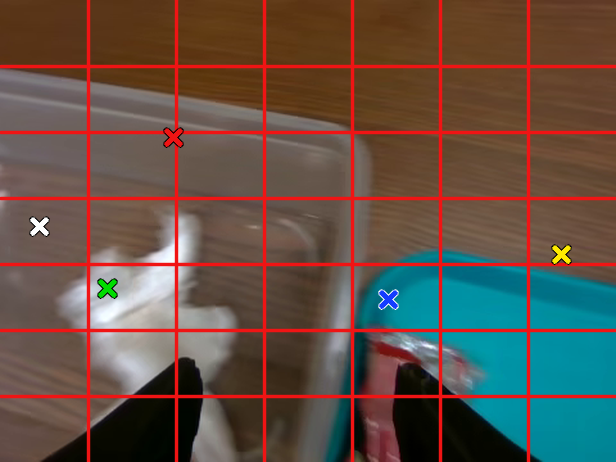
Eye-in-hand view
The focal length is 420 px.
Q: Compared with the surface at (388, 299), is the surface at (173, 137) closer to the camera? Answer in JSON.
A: {"value": true}
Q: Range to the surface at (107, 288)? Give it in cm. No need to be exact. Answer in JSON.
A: {"value_cm": 26}
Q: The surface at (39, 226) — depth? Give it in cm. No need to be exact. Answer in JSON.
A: {"value_cm": 29}
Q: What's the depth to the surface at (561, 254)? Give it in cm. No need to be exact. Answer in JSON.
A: {"value_cm": 26}
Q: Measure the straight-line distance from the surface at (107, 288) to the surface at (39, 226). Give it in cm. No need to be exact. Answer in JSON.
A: {"value_cm": 8}
